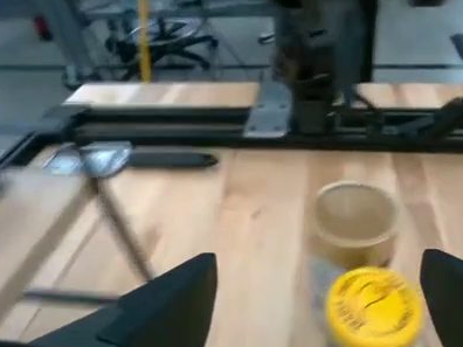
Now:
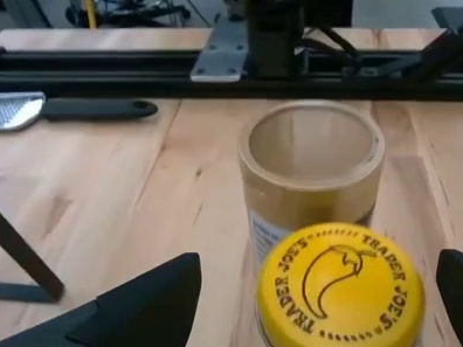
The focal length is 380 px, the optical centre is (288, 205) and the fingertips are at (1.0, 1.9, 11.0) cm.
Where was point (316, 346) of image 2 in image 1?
[360, 340]
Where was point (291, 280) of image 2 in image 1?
[346, 302]
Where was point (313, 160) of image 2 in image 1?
[354, 224]
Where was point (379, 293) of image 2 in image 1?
[396, 310]
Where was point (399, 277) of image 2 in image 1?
[408, 301]
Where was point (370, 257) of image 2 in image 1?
[391, 289]
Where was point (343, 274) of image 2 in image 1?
[375, 299]
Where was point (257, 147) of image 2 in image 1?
[319, 216]
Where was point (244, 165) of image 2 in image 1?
[312, 228]
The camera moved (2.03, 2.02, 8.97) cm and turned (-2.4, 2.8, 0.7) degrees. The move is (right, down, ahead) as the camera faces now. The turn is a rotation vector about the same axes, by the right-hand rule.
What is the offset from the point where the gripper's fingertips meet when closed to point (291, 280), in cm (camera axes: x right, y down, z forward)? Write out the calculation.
In image 1: (346, 302)
Lens distortion: small
Corrected for the turn = (346, 302) rotated by (2.4, -2.8, -0.7) degrees = (328, 284)
Shift in x = 328 - 291 = 37 px
Pixels from centre = 328 - 288 = 40 px
Depth = (focal length · move right - pixels from centre · move ahead) / shift = (380 · 2.03 - 40 · 8.97) / 37 = (771.4 - 358.8) / 37 = 412.6 / 37 = 11.2 cm
Right of the camera = (x - centre x) · depth / focal length = (291 - 288) · 11.2 / 380 = 0.1 cm
Down from the camera = (y - centre y) · depth / focal length = (280 - 205) · 11.2 / 380 = 2.2 cm
Offset = (right, down, depth) - fingertips = (0.1, 2.2, 11.2) - (1.0, 1.9, 11.0) = (-0.9, 0.3, 0.2) cm
Between the fingers? yes
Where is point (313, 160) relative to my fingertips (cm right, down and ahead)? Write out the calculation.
In image 1: (354, 224)
Lens distortion: small
Corrected for the turn = (354, 224) rotated by (2.4, -2.8, -0.7) degrees = (335, 207)
Shift in y = 207 - 160 = 47 px
Pixels from centre = 207 - 205 = 2 px
Depth = (focal length · move down - pixels from centre · move ahead) / shift = (380 · 2.02 - 2 · 8.97) / 47 = (767.6 - 17.94) / 47 = 749.66 / 47 = 16.0 cm
Right of the camera = (x - centre x) · depth / focal length = (313 - 288) · 16.0 / 380 = 1.1 cm
Down from the camera = (y - centre y) · depth / focal length = (160 - 205) · 16.0 / 380 = -1.9 cm
Offset = (right, down, depth) - fingertips = (1.1, -1.9, 16.0) - (1.0, 1.9, 11.0) = (0.1, -3.8, 5.0) cm
Between the fingers? no
